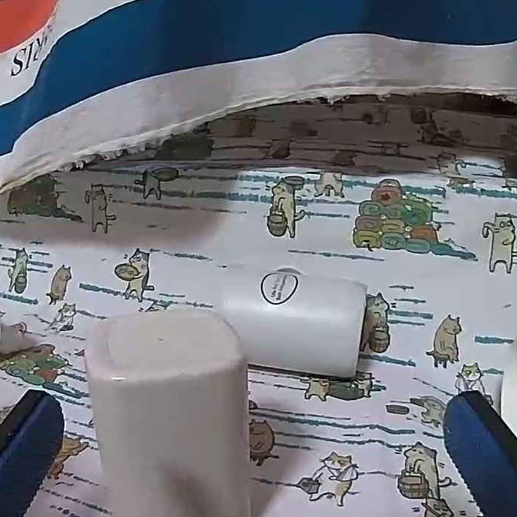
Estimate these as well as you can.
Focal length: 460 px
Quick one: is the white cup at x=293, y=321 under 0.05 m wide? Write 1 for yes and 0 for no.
0
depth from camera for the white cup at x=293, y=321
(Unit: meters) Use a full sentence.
Measured from the camera, the white cup at x=293, y=321 is 0.328 m away.
